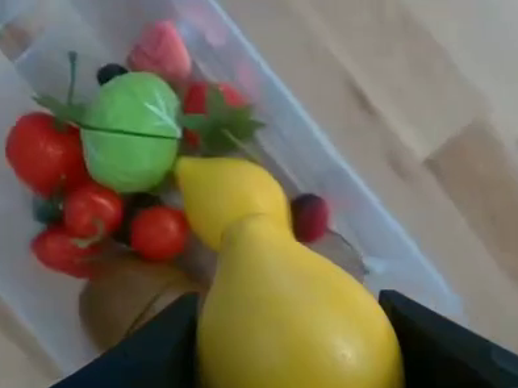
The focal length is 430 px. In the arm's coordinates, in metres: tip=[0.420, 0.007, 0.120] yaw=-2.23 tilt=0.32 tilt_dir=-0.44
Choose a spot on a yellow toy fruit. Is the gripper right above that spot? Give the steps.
Yellow toy fruit: at (295, 354)
Where the gripper would land: (293, 311)
Gap right in the picture ~ 0.001 m
Gap up in the picture ~ -0.001 m
Picture right, in the arm's axes = (cos(yaw), sin(yaw)) = (cos(-2.23), sin(-2.23)) = (-0.612, -0.790)
Picture up, in the arm's axes = (-sin(yaw), cos(yaw)) = (0.790, -0.612)
Move = gap right * picture right + gap up * picture up = 0.001 * (-0.612, -0.790) + (-0.001) * (0.790, -0.612) = (-0.001, 0.000) m
Target = tip + move = (0.420, 0.007) + (-0.001, 0.000) = (0.419, 0.007) m
Distance to move = sqrt((-0.001)**2 + 0.000**2) = 0.001 m
Lined up (within 0.02 m)? 0.001 < 0.02, so yes
